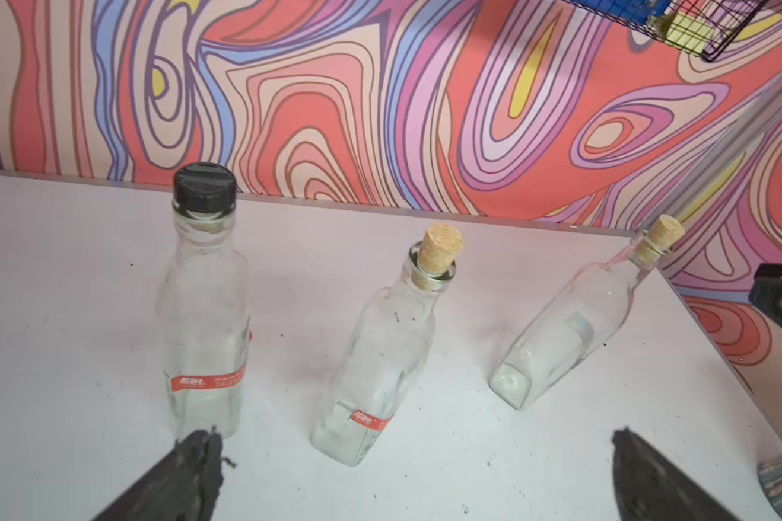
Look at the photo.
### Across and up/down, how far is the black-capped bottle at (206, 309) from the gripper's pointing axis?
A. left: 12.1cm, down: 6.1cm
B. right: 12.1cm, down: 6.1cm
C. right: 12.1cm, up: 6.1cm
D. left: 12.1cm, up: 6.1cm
A

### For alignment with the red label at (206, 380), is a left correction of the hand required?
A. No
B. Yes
B

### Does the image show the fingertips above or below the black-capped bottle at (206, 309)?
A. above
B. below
B

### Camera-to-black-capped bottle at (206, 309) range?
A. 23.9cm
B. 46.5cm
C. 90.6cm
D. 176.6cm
A

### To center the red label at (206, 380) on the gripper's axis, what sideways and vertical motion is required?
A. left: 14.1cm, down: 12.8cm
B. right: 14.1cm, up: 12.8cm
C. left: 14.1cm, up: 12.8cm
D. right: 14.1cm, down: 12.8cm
A

